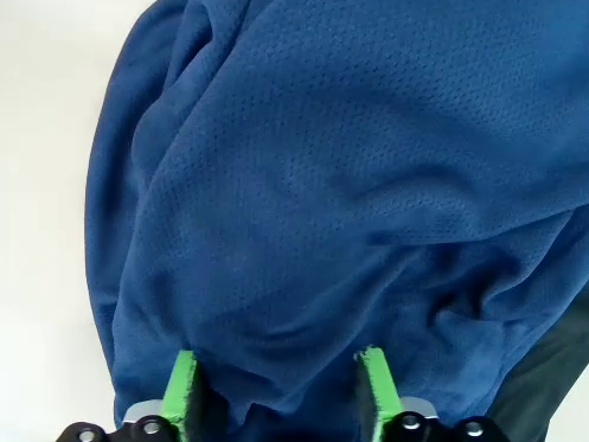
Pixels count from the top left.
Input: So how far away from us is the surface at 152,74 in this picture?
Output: Roughly 129 millimeters.
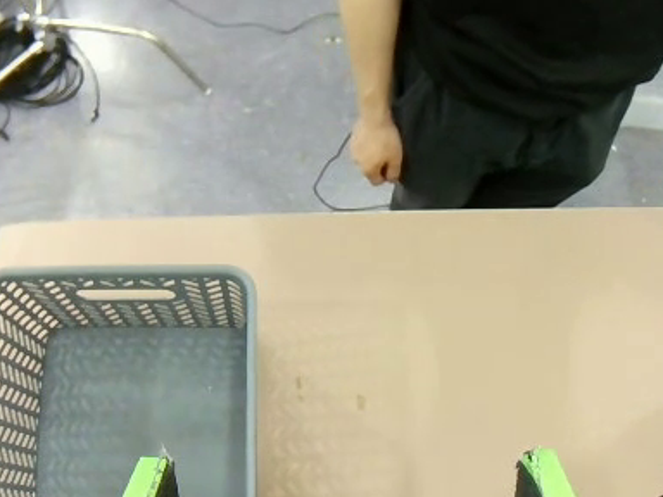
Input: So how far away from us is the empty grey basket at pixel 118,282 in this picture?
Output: Roughly 471 millimeters.
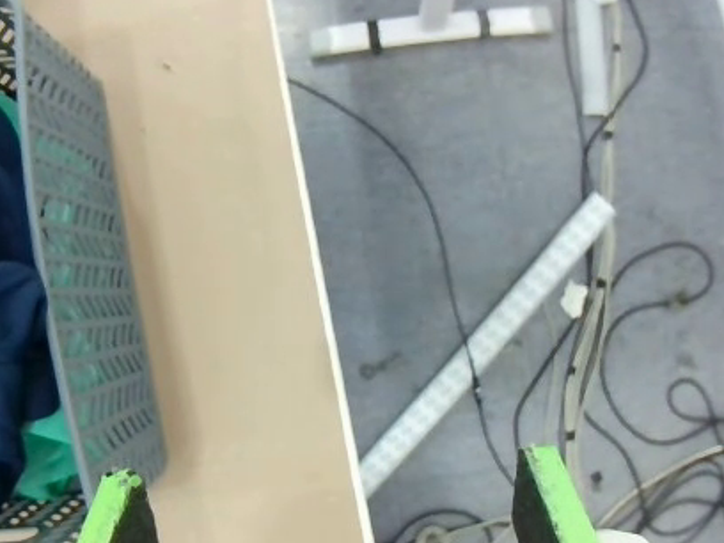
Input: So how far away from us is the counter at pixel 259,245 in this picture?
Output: Roughly 391 millimeters.
